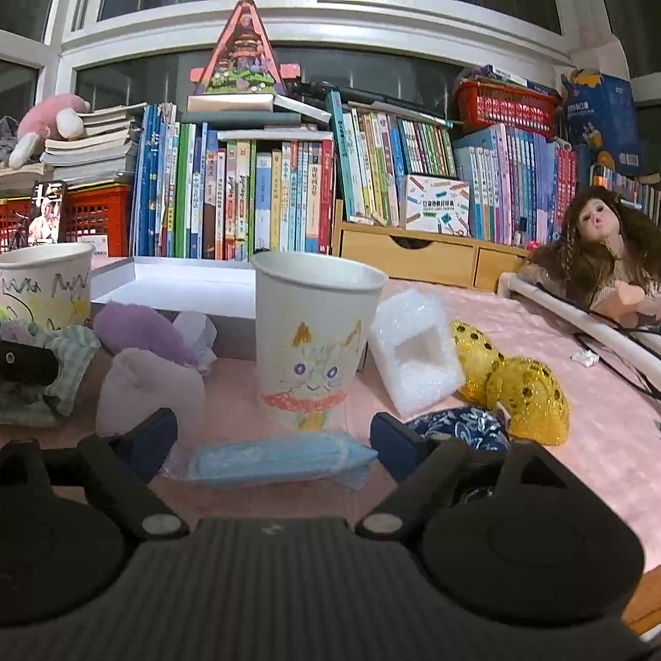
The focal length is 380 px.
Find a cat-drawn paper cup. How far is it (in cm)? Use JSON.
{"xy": [311, 346], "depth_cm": 18.4}
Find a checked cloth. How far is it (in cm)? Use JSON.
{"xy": [69, 366], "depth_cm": 16.8}
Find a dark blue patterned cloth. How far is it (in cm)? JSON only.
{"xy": [466, 427], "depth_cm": 16.2}
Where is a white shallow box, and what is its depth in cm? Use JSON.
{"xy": [176, 290], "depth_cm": 45.6}
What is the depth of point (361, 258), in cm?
60.4
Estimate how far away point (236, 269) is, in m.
0.491
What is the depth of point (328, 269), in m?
0.232
